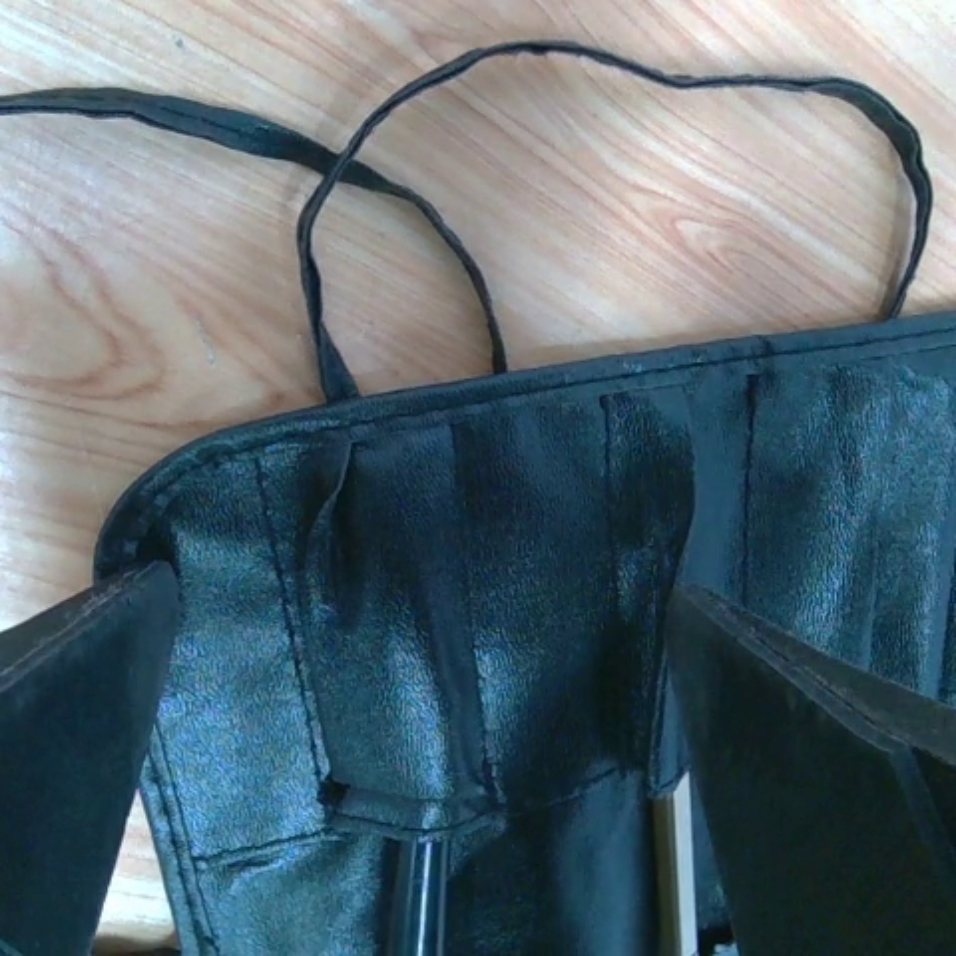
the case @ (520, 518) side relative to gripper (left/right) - right
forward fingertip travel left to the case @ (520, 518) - 1.7 centimeters
